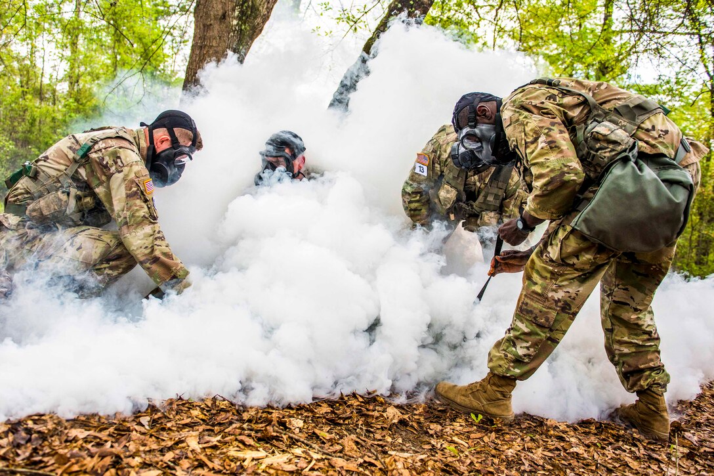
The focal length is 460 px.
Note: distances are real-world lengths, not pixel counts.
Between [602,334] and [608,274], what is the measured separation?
1.06 m

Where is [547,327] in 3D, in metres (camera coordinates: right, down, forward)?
(1.09, 0.51, 2.62)

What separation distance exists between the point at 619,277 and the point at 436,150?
6.33ft

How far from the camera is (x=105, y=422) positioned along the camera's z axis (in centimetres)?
212

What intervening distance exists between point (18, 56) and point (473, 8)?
9.13 meters

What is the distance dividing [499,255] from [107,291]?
293 centimetres

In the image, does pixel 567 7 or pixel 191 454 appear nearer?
pixel 191 454

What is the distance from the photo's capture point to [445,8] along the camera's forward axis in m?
7.01

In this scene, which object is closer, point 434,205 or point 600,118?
point 600,118

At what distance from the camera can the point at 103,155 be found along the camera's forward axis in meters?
3.14

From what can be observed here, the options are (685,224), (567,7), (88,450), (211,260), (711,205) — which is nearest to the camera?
(88,450)

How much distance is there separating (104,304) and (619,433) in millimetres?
3522

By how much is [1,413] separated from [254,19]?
4226 mm

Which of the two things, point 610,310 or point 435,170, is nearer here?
point 610,310

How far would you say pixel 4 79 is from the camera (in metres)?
9.39

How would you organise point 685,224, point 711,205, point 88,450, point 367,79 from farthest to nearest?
1. point 711,205
2. point 367,79
3. point 685,224
4. point 88,450

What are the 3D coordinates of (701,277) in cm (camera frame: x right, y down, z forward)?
(661, 76, 885)

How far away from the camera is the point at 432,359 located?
10.9 ft

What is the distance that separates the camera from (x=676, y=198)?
88.8 inches

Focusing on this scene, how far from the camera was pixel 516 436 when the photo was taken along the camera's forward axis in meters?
2.66

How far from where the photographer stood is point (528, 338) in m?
2.65

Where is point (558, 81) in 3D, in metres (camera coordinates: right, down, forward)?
(1.15, -0.90, 2.64)

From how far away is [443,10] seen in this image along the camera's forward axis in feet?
22.7
